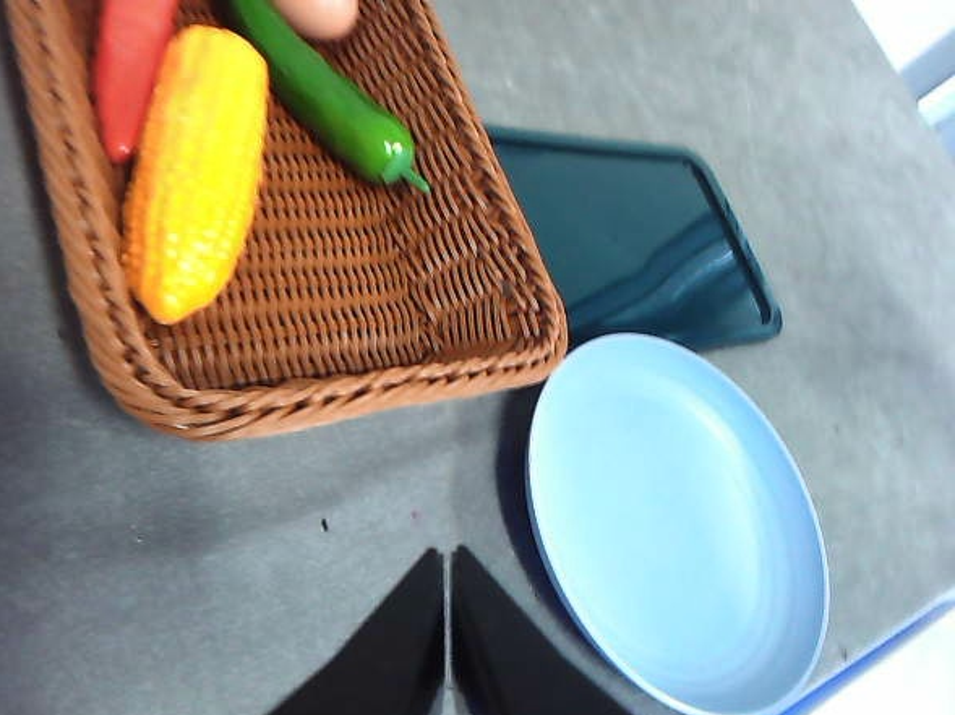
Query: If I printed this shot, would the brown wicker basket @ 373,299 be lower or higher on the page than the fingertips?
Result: higher
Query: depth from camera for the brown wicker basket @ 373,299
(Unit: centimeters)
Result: 35.3 centimeters
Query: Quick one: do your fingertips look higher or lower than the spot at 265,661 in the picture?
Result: higher
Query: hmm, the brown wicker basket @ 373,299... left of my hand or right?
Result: left
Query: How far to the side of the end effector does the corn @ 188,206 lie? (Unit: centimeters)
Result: left: 9.6 centimeters
